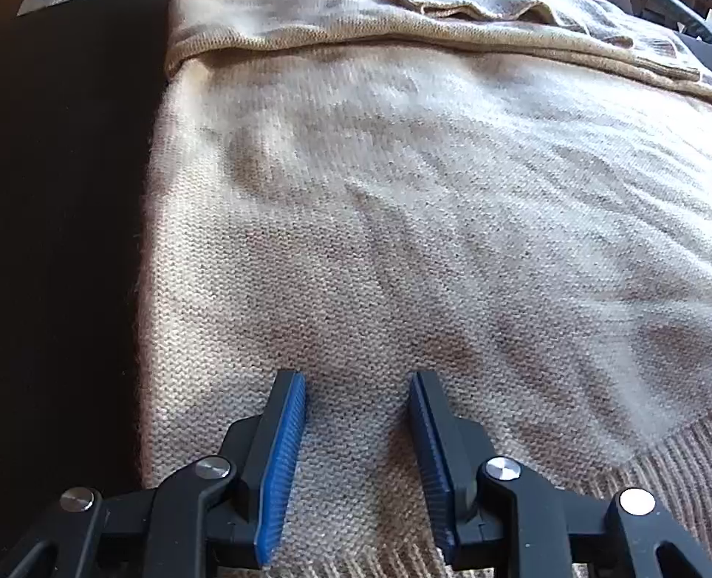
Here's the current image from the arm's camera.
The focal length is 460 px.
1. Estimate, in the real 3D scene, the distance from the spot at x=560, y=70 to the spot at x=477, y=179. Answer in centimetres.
around 14.9 centimetres
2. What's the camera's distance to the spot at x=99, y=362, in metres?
around 0.129 metres
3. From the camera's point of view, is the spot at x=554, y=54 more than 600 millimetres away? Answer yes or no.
no
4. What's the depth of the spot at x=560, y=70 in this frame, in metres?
around 0.250 metres
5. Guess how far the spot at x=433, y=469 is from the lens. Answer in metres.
around 0.087 metres
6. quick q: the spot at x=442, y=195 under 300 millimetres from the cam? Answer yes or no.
yes
